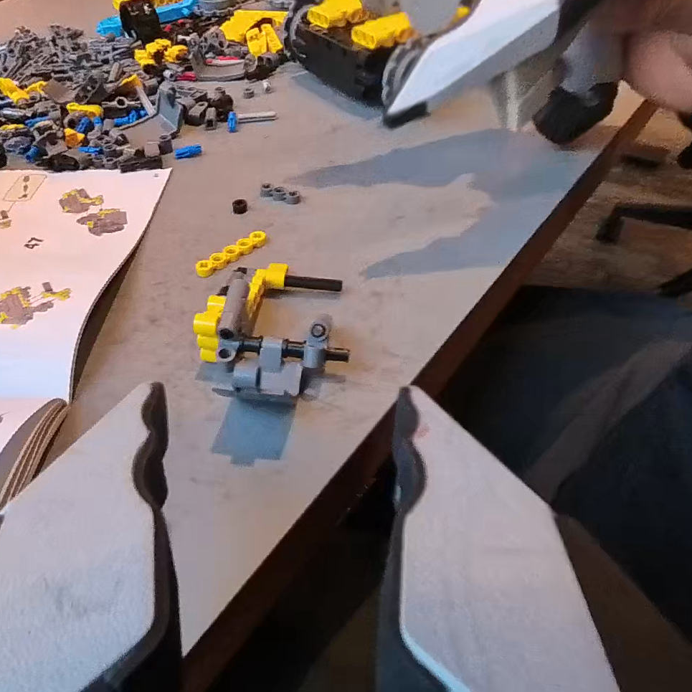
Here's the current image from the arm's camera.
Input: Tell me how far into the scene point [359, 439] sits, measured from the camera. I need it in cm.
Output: 19.5 cm
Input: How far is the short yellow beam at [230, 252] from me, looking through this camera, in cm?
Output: 27.4 cm
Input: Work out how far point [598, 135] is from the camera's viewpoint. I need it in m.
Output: 0.369 m
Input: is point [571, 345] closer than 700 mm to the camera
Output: yes
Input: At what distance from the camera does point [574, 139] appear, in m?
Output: 0.346 m
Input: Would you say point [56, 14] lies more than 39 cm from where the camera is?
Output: yes
